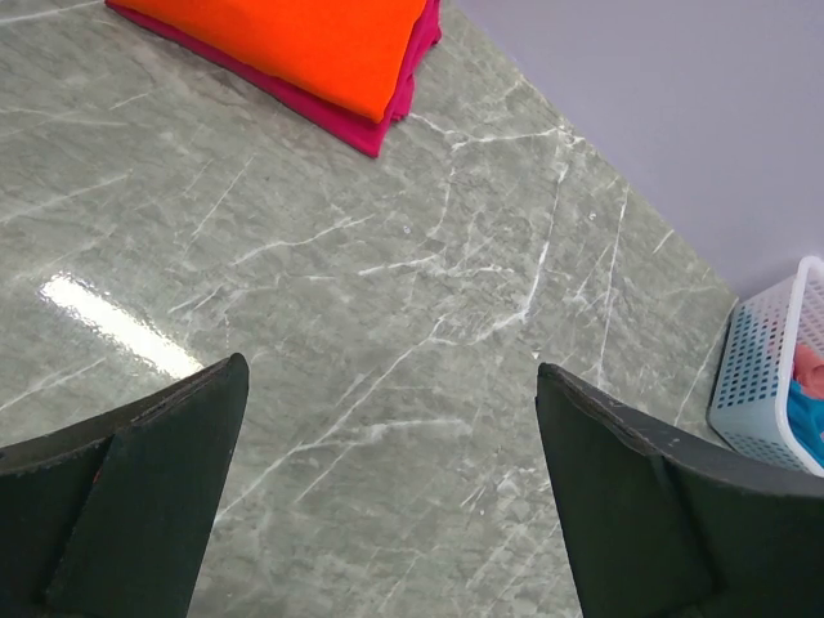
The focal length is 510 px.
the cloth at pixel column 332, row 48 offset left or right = left by 6 centimeters
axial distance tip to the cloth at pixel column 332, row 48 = 32 centimeters
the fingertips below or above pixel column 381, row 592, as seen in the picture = above
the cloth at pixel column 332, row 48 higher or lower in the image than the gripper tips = higher
